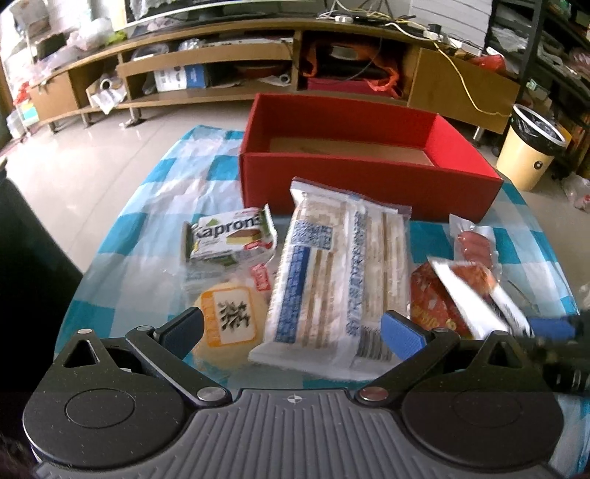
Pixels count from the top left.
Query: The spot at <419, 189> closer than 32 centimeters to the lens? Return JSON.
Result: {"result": true}
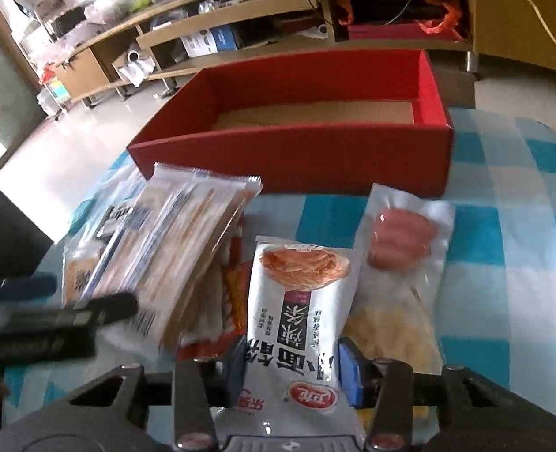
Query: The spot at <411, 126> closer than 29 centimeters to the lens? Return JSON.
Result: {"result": true}
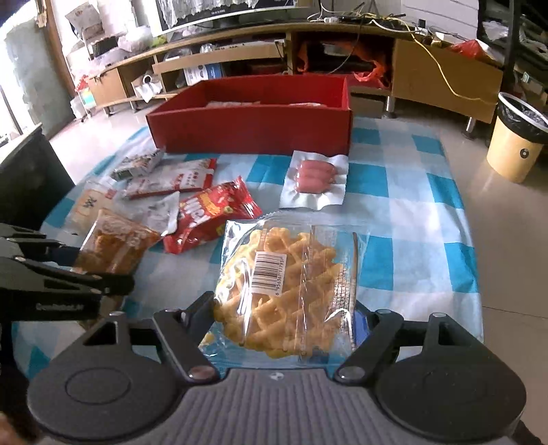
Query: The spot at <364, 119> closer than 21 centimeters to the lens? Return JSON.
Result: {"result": false}
